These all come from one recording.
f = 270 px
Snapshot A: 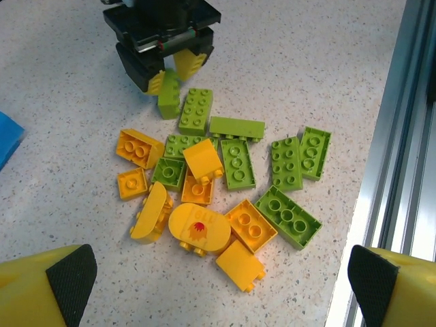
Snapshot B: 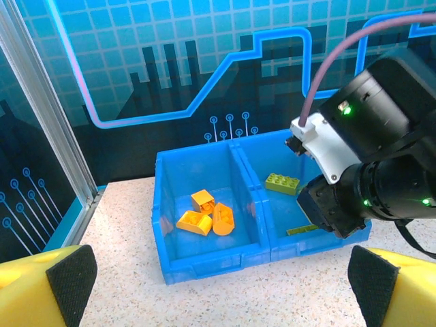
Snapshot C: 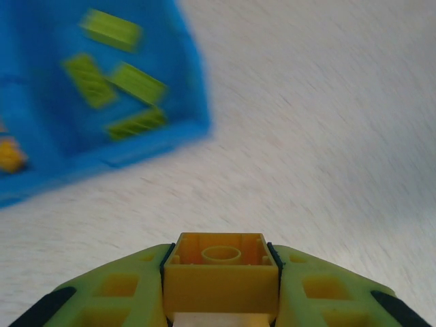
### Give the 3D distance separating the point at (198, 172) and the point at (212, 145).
38 millimetres

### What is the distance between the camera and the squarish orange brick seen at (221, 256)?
84 millimetres

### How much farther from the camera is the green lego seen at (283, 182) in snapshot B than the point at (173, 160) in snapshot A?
237 millimetres

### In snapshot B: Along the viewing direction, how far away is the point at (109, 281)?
419 millimetres

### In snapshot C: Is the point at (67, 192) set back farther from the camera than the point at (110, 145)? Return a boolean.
true

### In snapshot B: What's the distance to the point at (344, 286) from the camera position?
364 millimetres

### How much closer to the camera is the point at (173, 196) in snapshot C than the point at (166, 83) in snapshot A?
46 millimetres

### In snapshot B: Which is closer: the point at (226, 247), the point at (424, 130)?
the point at (424, 130)

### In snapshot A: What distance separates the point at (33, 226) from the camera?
303 millimetres

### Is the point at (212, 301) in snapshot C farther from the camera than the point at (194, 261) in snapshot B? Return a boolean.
false

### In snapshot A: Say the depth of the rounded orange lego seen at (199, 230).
257 millimetres

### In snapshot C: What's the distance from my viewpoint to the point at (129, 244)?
278 millimetres

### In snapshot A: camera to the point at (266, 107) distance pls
358 millimetres

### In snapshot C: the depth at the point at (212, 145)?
322 millimetres

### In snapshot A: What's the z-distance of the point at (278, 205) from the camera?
279 millimetres

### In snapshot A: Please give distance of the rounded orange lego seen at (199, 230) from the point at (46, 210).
192 millimetres

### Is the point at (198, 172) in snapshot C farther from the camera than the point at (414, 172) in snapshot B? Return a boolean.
true

